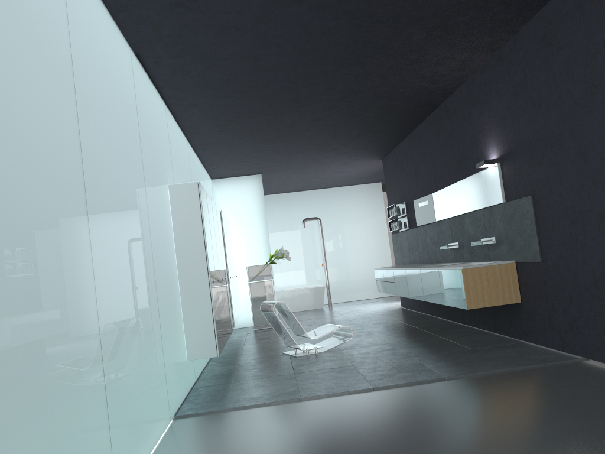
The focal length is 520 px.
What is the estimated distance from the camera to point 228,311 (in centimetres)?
883

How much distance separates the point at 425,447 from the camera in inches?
146

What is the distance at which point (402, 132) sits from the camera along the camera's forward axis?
10.6 meters

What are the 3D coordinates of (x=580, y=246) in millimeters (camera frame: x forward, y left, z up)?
(5465, -2900, -87)

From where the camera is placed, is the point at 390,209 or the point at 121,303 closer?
the point at 121,303

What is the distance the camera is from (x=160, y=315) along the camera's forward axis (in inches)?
208

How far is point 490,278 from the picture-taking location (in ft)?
22.5

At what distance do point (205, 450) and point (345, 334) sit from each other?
445 centimetres

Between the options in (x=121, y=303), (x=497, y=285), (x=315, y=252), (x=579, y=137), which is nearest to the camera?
(x=121, y=303)

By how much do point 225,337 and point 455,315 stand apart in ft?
13.9

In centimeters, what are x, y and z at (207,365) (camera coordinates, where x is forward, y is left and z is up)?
(819, 149, -198)

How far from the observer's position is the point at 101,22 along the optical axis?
432 cm

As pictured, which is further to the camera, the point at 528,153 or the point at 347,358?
the point at 347,358

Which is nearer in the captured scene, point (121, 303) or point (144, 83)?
point (121, 303)

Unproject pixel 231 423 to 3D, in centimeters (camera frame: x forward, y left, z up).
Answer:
(488, 66, -172)

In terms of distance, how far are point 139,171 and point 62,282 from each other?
239cm

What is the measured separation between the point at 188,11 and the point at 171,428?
12.7 feet

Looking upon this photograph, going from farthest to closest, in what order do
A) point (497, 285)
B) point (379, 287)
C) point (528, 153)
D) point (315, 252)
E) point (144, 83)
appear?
point (315, 252) > point (379, 287) > point (497, 285) > point (528, 153) > point (144, 83)

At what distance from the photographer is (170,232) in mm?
6404

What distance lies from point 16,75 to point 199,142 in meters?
6.93

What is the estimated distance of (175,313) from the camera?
612cm

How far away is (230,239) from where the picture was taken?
11422 millimetres

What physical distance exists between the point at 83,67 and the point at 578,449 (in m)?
4.19
